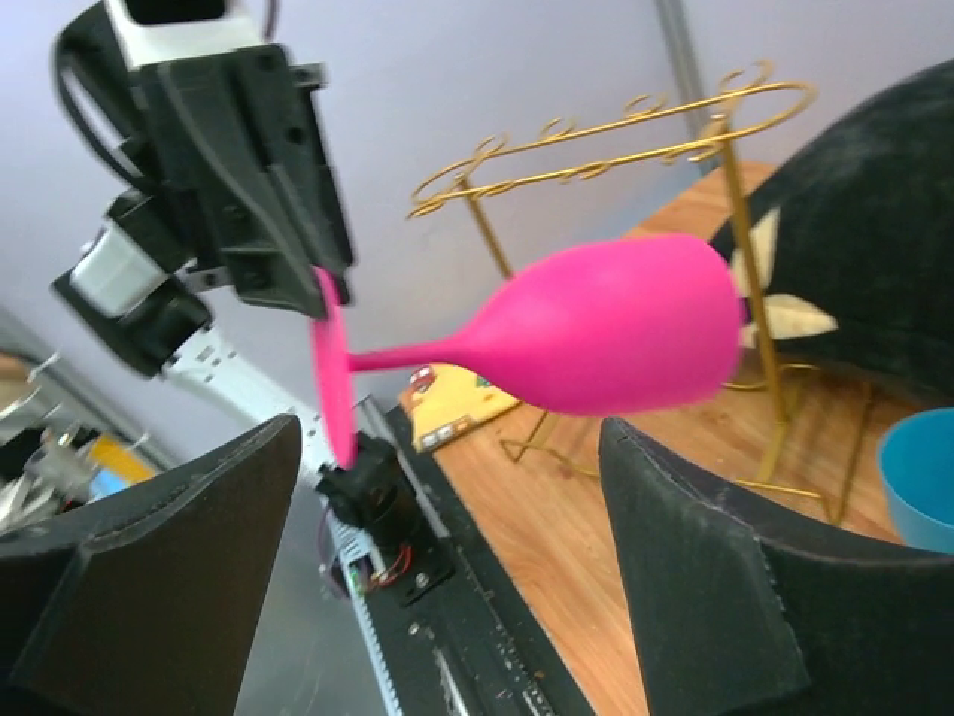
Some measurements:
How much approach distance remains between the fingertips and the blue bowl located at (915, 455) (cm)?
9.7 centimeters
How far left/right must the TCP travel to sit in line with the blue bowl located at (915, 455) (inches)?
Right by 10.8 inches
